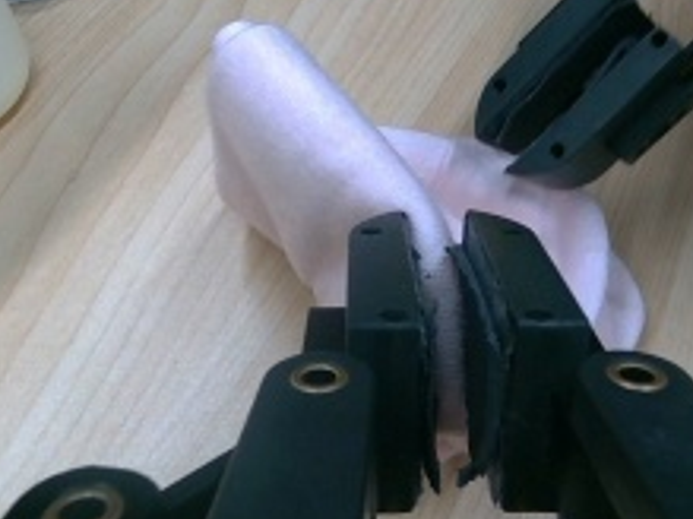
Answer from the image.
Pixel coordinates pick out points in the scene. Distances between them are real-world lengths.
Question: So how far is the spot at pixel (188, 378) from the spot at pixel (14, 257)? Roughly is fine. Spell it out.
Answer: fifty-eight millimetres

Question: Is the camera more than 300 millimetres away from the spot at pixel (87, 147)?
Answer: no

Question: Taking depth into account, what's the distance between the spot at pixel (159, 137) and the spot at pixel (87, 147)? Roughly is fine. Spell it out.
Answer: twenty millimetres

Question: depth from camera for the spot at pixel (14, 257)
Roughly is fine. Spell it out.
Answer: one hundred seventy-five millimetres

